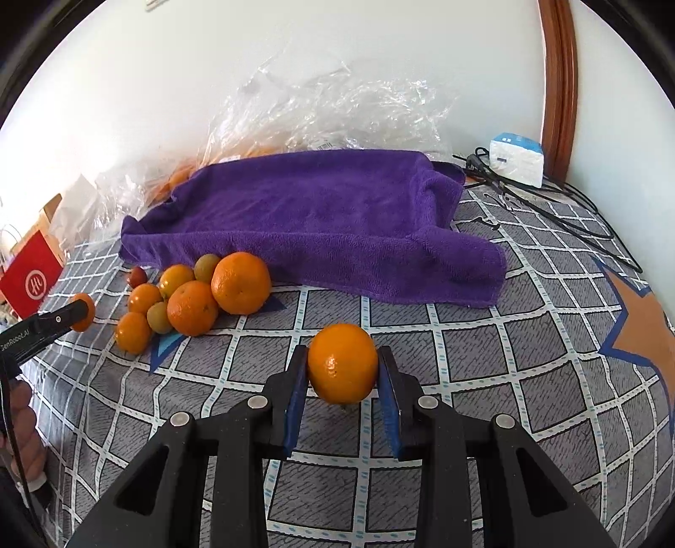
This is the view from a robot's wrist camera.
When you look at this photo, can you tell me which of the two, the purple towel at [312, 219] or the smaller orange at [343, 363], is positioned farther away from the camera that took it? The purple towel, by depth.
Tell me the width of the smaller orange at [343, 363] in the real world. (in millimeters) Just about 28 millimeters.
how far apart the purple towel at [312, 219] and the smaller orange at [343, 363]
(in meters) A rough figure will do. Around 0.18 meters.
